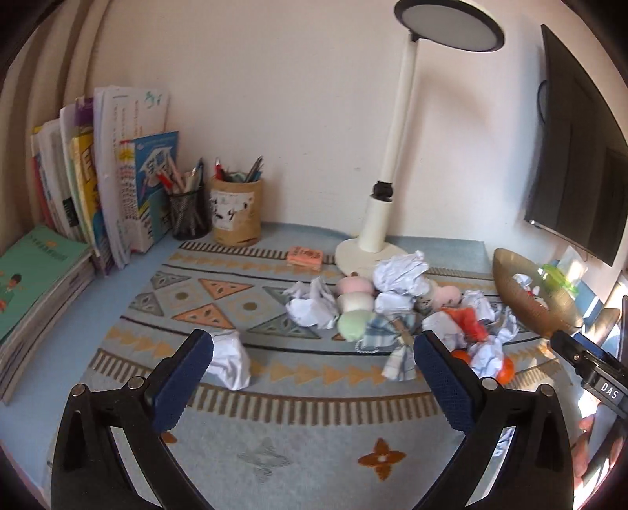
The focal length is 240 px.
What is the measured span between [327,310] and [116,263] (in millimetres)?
355

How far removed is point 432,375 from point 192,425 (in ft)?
0.655

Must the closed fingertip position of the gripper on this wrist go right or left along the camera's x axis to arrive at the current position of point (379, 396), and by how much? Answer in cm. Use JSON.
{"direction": "right", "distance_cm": 7.0}

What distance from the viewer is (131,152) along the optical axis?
0.890 ft

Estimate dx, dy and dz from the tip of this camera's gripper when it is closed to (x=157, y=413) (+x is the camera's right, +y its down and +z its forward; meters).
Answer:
(-0.047, 0.012, -0.079)

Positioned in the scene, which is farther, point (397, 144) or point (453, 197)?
point (453, 197)

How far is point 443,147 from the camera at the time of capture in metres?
0.406

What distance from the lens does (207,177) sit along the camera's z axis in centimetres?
44.4

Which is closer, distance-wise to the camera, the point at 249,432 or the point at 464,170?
the point at 249,432

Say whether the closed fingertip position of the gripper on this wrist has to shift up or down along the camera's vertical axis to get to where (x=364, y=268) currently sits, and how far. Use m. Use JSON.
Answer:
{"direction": "up", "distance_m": 0.025}

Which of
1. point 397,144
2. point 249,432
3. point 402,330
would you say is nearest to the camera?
point 249,432

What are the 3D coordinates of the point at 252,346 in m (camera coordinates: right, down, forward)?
(-0.065, 0.094, 0.251)

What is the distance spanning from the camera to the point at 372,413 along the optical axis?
195 millimetres

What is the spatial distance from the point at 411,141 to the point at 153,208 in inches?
20.23

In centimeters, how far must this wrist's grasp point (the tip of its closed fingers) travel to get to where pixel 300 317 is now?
14.4

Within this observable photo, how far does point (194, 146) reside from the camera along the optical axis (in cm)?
41.1

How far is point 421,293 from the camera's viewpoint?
0.268 metres

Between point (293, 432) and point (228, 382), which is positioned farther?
point (228, 382)

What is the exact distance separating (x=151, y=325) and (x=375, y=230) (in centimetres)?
38.2

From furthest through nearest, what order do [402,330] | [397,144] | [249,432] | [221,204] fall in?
1. [221,204]
2. [397,144]
3. [402,330]
4. [249,432]

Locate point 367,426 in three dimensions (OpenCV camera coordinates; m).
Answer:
(0.053, 0.153, 0.183)

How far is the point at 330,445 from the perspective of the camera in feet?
0.540

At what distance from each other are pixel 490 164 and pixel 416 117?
21.9 cm

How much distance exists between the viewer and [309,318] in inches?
10.49

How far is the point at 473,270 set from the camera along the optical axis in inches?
18.35

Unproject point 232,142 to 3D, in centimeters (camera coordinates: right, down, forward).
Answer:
(-15.4, -23.4, 41.3)

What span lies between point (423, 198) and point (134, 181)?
0.554 metres
